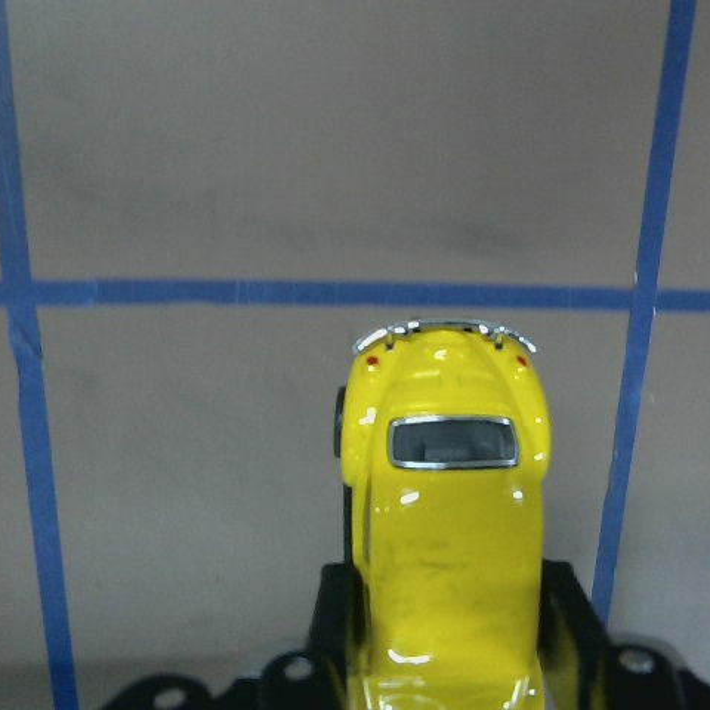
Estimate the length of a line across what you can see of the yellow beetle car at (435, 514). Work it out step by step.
Physical size ≈ 3.9 cm
Edge pixels: (349, 514), (542, 514)
Size in the image = 542 - 349 = 193 px
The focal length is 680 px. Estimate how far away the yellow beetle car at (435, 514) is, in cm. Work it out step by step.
Distance = focal length * physical size / size in the image = 680 * 3.9 / 193 = 13.7 cm
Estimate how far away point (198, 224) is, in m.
0.25
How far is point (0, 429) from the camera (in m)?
0.26
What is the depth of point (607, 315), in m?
0.28
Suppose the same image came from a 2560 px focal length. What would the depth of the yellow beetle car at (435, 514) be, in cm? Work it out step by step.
Distance = focal length * physical size / size in the image = 2560 * 3.9 / 193 = 51.7 cm
